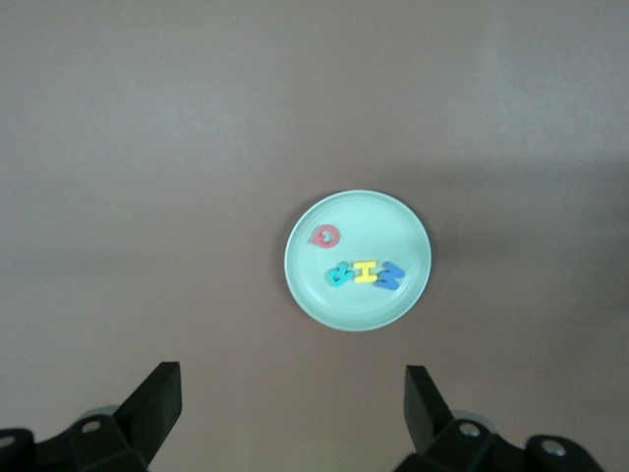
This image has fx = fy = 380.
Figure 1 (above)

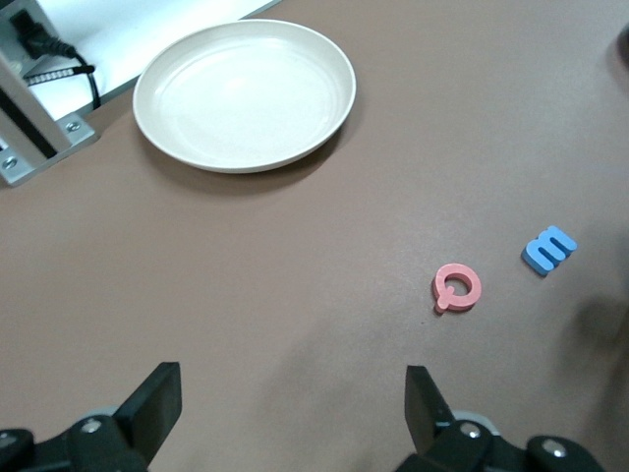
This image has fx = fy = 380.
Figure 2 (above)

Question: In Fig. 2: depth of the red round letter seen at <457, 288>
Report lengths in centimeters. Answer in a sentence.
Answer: From the lens, the red round letter seen at <457, 288> is about 27.0 centimetres away.

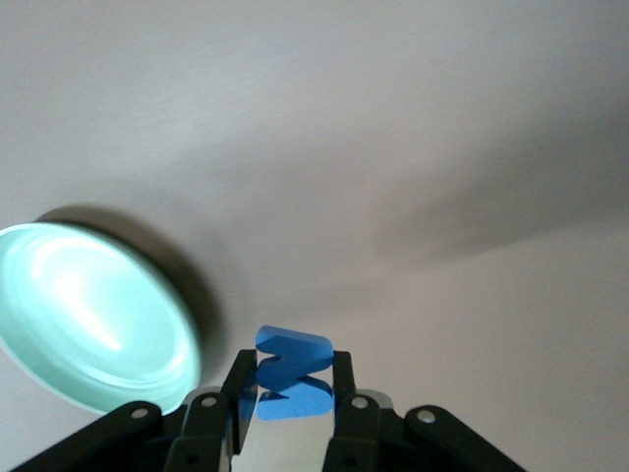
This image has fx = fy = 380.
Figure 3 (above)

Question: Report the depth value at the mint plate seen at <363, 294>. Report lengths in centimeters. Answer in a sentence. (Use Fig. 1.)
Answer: Seen from the camera, the mint plate seen at <363, 294> lies at a depth of 55.2 centimetres.

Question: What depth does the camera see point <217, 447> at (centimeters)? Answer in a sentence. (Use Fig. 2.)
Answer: From where the picture was taken, point <217, 447> is about 22.2 centimetres away.

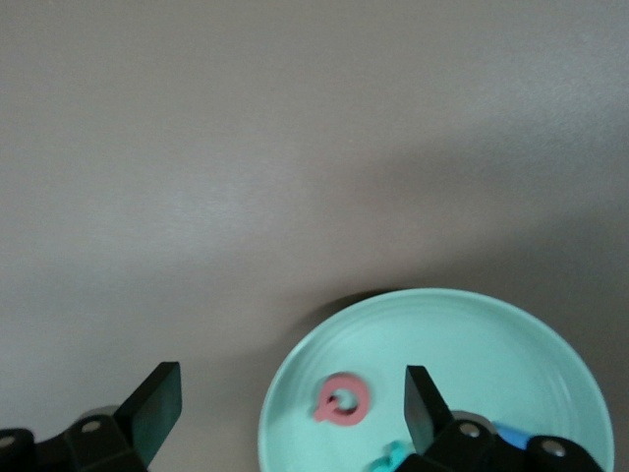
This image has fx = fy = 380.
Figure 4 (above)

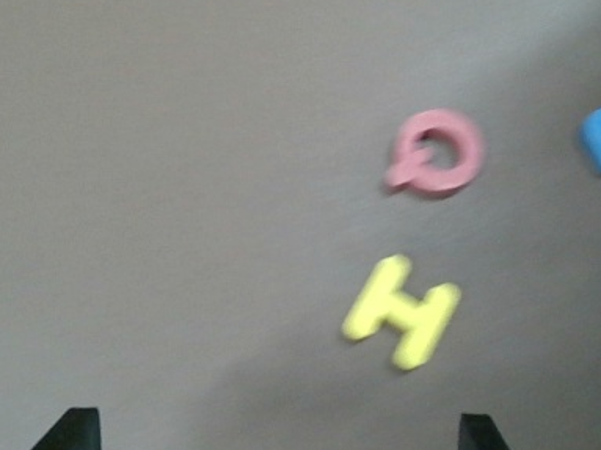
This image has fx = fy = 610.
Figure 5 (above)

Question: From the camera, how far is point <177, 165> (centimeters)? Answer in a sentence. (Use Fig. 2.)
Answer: The camera sees point <177, 165> at a depth of 33.0 centimetres.

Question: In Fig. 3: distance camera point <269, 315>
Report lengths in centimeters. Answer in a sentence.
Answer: The camera sees point <269, 315> at a depth of 29.3 centimetres.

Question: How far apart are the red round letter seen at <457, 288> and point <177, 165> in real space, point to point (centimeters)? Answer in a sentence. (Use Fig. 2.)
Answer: A straight line from the red round letter seen at <457, 288> to point <177, 165> would be 25.0 centimetres long.

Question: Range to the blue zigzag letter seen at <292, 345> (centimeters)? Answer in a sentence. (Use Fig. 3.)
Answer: The depth of the blue zigzag letter seen at <292, 345> is 14.1 centimetres.

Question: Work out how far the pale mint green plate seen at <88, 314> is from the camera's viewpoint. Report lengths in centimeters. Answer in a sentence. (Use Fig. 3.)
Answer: Relative to the camera, the pale mint green plate seen at <88, 314> sits at a depth of 33.1 centimetres.

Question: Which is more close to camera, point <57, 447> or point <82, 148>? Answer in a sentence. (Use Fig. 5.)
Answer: Looking at point <57, 447> and point <82, 148>, what sits nearer the lens is point <57, 447>.

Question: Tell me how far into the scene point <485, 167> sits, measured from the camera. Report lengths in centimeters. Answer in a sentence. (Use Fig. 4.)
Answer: The range from the camera to point <485, 167> is 22.3 centimetres.

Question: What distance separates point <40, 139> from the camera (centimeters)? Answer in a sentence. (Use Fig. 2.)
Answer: Measured from the camera, point <40, 139> is 31.5 centimetres away.

